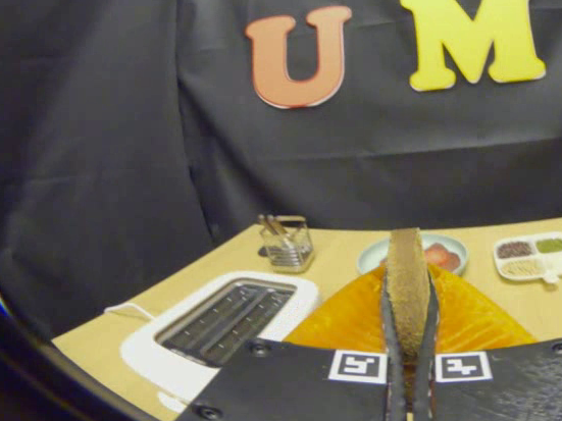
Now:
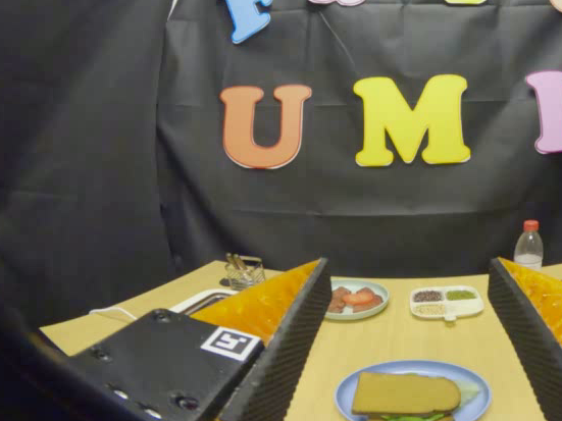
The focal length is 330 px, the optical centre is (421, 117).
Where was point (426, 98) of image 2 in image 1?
[488, 6]
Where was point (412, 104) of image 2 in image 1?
[472, 14]
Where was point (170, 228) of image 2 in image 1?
[203, 193]
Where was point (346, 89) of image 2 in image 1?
[392, 3]
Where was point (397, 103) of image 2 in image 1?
[454, 14]
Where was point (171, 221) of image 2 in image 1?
[203, 184]
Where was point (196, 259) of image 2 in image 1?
[234, 224]
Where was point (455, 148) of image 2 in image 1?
[527, 62]
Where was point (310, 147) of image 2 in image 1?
[355, 74]
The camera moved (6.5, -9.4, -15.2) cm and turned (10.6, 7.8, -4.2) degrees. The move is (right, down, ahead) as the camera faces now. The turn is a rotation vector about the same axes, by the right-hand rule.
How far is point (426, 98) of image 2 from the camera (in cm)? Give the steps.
Match in image 1: (488, 6)
Lens distortion: too large to triangulate
Depth by eye: about 102.1 cm
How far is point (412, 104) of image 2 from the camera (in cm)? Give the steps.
Match in image 1: (472, 14)
Lens distortion: too large to triangulate
Depth by eye: about 101.6 cm
